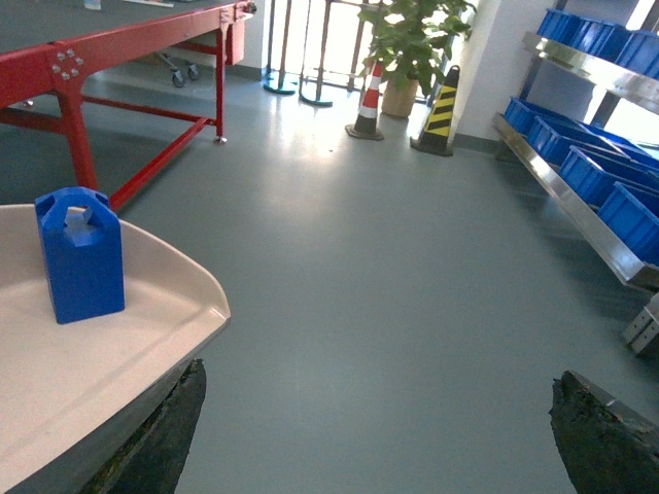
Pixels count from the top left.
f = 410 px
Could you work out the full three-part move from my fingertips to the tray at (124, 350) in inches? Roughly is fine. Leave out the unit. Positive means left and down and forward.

[6, 5, 5]

